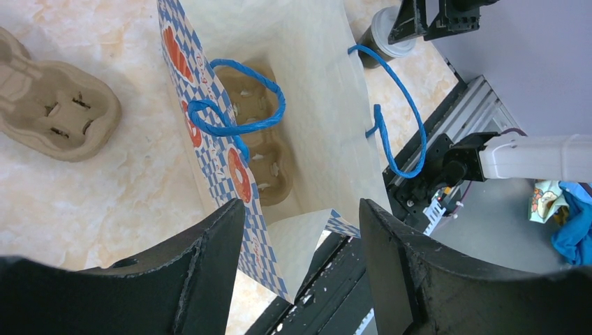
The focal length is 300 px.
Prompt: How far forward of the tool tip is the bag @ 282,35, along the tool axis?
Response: The fingertips would draw even with the bag @ 282,35 after a forward move of 298 mm.

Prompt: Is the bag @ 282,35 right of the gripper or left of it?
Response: Relative to the end effector, the bag @ 282,35 falls on the left.

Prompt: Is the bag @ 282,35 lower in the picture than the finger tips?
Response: No.

